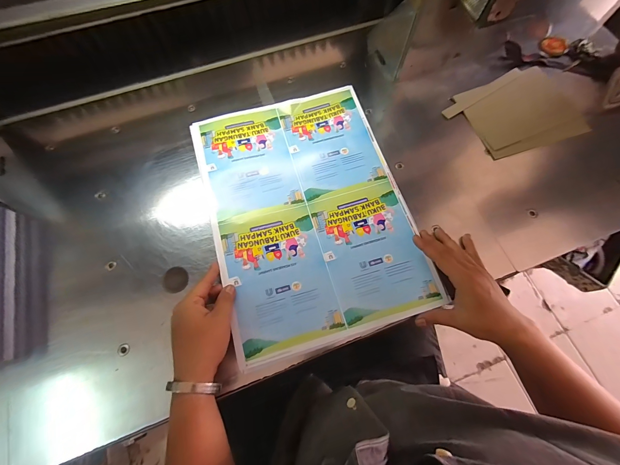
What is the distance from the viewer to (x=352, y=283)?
450mm

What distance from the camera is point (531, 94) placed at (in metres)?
0.607

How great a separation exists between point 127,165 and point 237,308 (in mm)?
338

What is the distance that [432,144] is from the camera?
1031mm

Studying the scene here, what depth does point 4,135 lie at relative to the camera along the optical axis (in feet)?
1.711

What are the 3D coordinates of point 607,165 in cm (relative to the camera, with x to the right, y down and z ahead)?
(70.5, -15.9, 67.7)

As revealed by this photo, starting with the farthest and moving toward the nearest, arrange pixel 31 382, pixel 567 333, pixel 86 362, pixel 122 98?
pixel 567 333, pixel 122 98, pixel 86 362, pixel 31 382

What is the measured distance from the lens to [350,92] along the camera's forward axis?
1.843 feet

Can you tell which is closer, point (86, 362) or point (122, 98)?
point (86, 362)

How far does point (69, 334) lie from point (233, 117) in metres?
0.488

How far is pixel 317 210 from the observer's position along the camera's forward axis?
0.495m

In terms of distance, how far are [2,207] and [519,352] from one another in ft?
2.572

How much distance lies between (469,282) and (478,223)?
81.8 centimetres

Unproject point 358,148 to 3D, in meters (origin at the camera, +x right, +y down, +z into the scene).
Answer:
(0.090, -0.156, 0.532)

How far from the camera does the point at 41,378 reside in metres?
0.443

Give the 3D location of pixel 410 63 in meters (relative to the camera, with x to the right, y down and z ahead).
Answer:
(0.200, -0.337, 0.572)

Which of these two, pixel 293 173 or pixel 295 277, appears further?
pixel 293 173

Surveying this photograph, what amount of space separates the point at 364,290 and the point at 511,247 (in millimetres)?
869

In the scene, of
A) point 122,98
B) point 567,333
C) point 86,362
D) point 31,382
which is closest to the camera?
point 31,382

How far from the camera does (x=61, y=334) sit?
48.5 cm

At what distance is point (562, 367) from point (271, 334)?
0.371 m

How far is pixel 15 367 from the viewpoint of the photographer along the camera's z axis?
413 millimetres

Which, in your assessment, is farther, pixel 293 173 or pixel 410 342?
pixel 410 342
